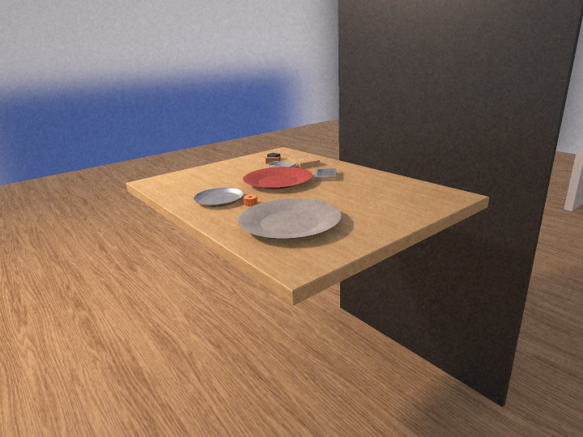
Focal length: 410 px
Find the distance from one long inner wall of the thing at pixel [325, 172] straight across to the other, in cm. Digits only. 4.9
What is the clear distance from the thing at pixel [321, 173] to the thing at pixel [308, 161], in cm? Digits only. 6.7
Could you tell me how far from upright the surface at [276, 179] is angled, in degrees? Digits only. 89
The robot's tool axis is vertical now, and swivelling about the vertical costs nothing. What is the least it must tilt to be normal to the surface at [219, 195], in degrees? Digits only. 2
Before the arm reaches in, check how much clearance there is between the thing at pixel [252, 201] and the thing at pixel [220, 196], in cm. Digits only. 1.2
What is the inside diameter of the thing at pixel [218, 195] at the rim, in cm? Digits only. 12.9
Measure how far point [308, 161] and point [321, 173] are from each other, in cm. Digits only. 10.8
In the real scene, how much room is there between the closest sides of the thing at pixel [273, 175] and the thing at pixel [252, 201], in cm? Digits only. 6.4
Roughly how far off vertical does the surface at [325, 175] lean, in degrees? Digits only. 88
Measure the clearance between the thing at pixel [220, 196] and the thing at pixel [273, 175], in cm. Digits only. 3.4
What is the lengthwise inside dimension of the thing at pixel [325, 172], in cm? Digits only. 7.4
